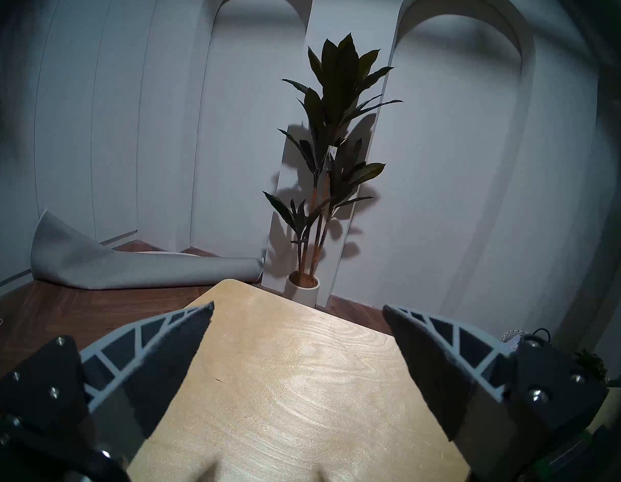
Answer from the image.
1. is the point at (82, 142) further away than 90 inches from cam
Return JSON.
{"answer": false}
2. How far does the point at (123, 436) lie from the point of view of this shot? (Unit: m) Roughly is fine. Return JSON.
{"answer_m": 0.05}
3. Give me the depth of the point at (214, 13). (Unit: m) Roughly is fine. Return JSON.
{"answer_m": 1.48}
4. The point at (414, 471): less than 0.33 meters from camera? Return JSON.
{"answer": true}
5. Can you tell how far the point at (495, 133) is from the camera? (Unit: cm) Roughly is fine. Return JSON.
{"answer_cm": 134}
